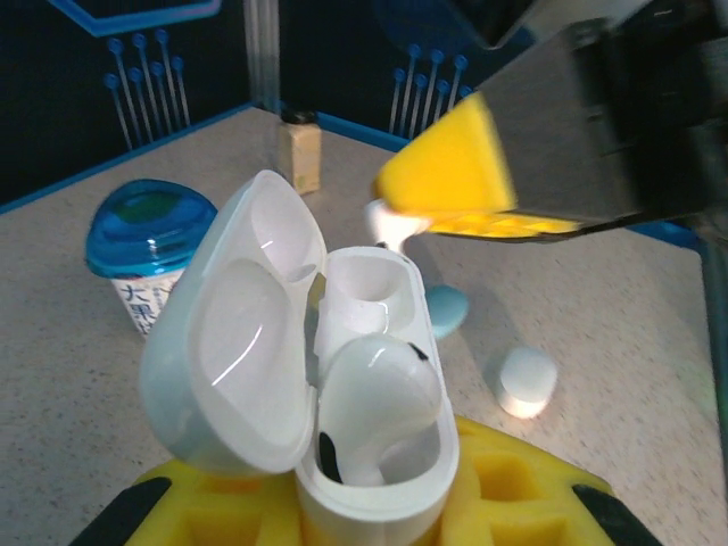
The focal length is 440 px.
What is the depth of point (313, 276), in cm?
8.0
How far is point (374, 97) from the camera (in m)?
0.73
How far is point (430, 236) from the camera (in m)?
0.52
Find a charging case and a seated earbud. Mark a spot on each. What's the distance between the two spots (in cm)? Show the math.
Charging case: pixel (229, 398), depth: about 4.9 cm
Seated earbud: pixel (380, 397), depth: about 5.8 cm
Offset in the image plane: about 1.7 cm
Depth offset = 5.8 - 4.9 = 0.9 cm
Straight-line distance = sqrt(offset in the image plane^2 + depth offset^2) = sqrt(1.7^2 + 0.9^2) = 1.9 cm
